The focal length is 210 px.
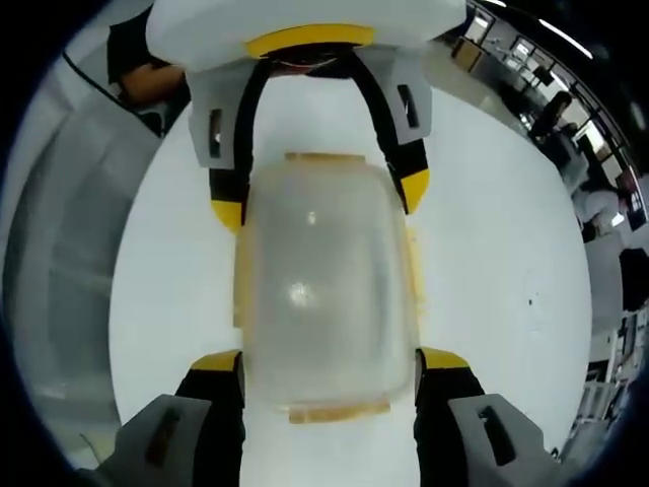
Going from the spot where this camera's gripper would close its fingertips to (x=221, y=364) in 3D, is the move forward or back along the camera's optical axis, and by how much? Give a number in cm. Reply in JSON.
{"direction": "back", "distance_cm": 4.7}

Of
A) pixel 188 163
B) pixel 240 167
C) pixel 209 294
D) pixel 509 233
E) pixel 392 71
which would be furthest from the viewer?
pixel 509 233

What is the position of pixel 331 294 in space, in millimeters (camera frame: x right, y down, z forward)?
(3, 34, 158)

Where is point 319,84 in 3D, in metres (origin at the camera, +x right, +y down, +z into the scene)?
(-0.013, -0.288, 0.296)

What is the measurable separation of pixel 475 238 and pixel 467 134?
0.247 meters

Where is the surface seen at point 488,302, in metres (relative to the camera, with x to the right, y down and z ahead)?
(0.201, 0.067, 0.207)

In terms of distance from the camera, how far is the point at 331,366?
14.1 centimetres

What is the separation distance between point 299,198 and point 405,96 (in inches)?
4.67

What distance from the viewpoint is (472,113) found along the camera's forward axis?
361mm

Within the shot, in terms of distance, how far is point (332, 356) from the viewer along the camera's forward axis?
0.143 meters

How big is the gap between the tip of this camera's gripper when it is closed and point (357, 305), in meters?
0.033

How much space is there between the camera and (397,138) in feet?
0.322

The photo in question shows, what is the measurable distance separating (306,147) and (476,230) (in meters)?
0.244

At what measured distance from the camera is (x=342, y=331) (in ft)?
0.491

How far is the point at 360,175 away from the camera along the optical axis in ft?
0.623

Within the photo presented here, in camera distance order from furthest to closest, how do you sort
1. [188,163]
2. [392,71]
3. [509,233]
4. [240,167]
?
[509,233]
[188,163]
[240,167]
[392,71]

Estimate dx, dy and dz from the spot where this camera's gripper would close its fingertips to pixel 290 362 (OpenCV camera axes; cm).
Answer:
(-3.8, 2.7, 1.2)

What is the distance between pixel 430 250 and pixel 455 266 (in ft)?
0.130

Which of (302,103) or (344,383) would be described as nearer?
(344,383)

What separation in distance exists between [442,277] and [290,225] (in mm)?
168

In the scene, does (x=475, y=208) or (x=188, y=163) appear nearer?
(x=188, y=163)

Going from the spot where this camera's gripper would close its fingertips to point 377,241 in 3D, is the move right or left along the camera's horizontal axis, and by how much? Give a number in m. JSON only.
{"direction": "right", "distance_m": 0.030}

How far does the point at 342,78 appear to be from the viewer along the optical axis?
0.312m

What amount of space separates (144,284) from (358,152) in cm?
29.4

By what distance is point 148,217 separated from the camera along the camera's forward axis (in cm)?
18.7

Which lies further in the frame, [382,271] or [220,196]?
[382,271]

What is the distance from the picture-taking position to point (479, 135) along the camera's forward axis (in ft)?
1.069
